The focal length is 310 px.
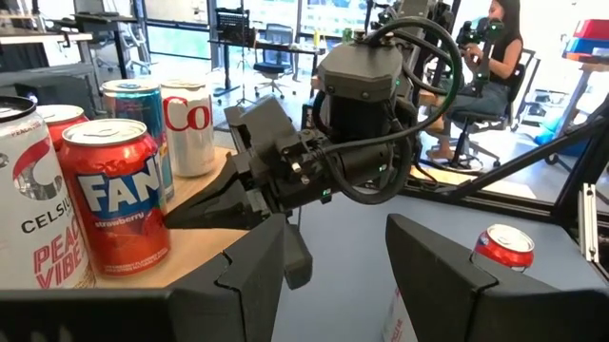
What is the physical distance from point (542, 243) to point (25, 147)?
0.759 m

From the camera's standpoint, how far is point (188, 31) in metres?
4.620

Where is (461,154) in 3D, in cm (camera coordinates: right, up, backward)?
(138.1, 17.2, -274.4)

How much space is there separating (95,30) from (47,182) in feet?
13.261

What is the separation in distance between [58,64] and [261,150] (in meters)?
4.019

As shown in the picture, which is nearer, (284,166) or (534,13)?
(284,166)

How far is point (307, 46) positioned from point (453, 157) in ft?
7.900

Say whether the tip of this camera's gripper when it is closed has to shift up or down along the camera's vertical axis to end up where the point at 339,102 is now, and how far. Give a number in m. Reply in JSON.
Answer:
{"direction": "up", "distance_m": 0.076}

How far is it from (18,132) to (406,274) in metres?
0.190

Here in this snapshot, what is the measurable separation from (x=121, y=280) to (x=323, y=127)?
0.706 feet

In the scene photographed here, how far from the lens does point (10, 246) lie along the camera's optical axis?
16.0cm

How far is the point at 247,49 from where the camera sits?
4295mm

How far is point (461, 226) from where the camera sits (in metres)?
0.626

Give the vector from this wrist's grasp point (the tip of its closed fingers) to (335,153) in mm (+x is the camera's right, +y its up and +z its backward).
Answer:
(13, 36, -149)

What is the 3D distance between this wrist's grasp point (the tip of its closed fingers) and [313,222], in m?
0.500

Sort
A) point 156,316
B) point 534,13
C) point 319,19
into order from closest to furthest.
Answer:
point 156,316 → point 534,13 → point 319,19

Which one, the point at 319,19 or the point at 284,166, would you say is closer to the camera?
the point at 284,166

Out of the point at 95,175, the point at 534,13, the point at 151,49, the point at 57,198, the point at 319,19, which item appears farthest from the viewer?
the point at 151,49

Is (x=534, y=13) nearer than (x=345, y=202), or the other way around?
(x=345, y=202)

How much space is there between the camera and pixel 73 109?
10.53 inches

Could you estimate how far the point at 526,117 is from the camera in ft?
12.285

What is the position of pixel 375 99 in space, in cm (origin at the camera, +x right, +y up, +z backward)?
(5.1, 5.6, -23.1)

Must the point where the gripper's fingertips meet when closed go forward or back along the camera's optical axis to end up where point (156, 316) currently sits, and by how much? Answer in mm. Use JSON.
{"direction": "back", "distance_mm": 74}

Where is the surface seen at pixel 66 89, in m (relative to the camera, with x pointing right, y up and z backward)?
(-2.178, 0.756, -2.743)

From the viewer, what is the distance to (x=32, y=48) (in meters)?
2.858

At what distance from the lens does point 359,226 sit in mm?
603

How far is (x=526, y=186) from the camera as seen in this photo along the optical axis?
2.641 feet
